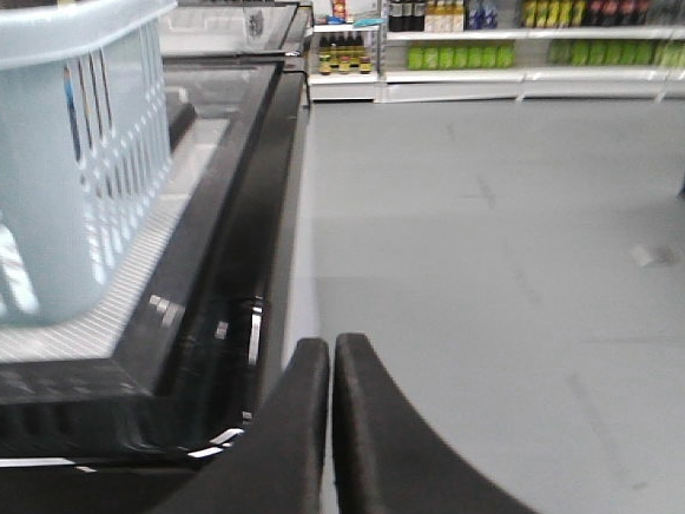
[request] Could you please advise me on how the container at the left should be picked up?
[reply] Gently, by its rim.
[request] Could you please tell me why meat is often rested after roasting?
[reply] Resting lets the juices settle back into the meat, so less is lost when it is carved.
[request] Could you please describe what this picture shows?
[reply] It shows a store-like space with a light blue slotted basket on a black-framed unit at the left, a grey floor, shelves of bottles and green items at the back, and dark gripper fingers at the bottom.
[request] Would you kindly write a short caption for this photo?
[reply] A gripper's view of a store aisle with stocked shelves in the background.
[request] does pixel x=396, y=353 sit further than 3 m away from the lens
[reply] No.
[request] Distance of the black-framed freezer @ x=241, y=268 from camera < 0.2 m?
[reply] No.
[request] Check whether pixel x=617, y=274 lies at a greater depth than pixel x=353, y=383.
[reply] Yes.
[request] Pixel x=419, y=357 is it farther from camera than the light blue basket @ x=68, y=149?
[reply] Yes.
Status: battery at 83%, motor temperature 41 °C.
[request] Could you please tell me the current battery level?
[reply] The battery is at 83%.
